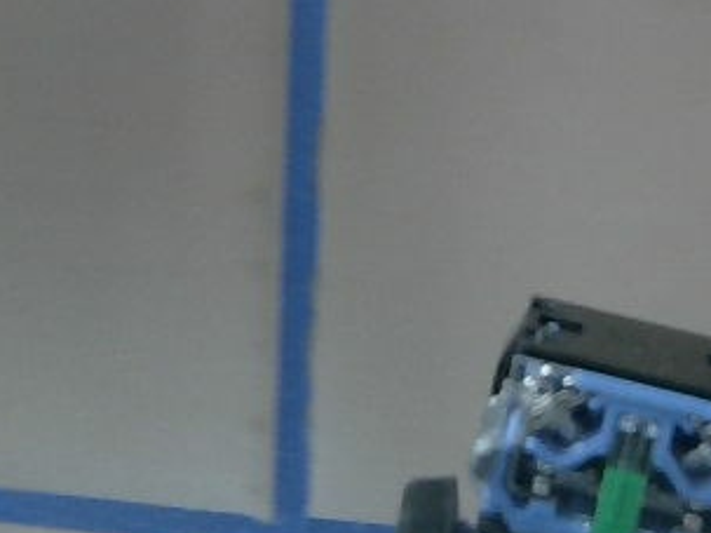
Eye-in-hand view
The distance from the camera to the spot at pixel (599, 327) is 5.5 in.
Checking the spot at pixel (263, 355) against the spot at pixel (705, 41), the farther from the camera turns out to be the spot at pixel (263, 355).
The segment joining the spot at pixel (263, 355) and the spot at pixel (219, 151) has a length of 2.2 in.
